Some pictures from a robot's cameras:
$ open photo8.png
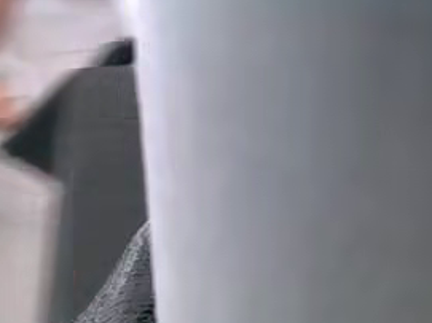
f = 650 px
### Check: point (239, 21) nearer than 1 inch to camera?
no

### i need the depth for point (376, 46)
approximately 1.7 inches

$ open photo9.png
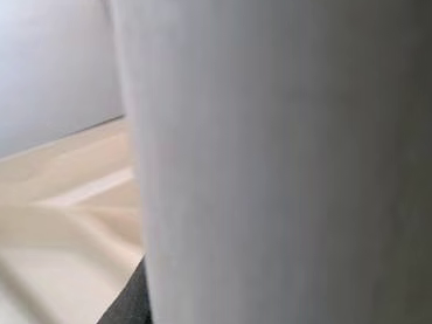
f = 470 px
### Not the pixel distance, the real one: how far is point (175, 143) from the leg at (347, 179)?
approximately 0.8 inches

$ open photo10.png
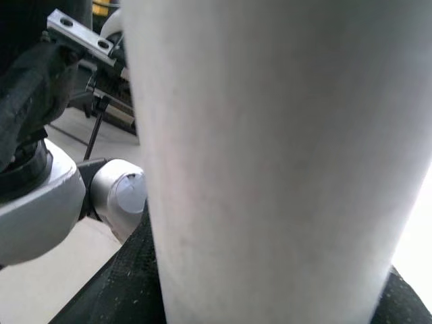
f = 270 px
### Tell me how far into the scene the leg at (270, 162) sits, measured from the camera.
approximately 1.8 inches

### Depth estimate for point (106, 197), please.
approximately 11.2 inches

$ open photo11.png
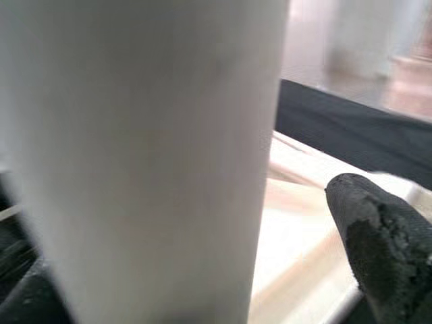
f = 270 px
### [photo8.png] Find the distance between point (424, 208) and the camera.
approximately 1.9 inches

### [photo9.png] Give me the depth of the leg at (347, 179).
approximately 1.8 inches

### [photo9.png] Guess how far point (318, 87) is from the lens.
approximately 1.7 inches

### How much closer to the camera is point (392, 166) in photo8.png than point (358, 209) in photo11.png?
1.0 inches

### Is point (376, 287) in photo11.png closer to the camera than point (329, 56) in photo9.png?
no

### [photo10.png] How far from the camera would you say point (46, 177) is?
approximately 9.1 inches

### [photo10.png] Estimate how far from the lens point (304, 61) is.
approximately 1.6 inches

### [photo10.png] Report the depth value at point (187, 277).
approximately 2.4 inches

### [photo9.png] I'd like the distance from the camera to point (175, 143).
approximately 2.1 inches

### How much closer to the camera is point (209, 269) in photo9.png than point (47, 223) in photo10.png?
7.0 inches

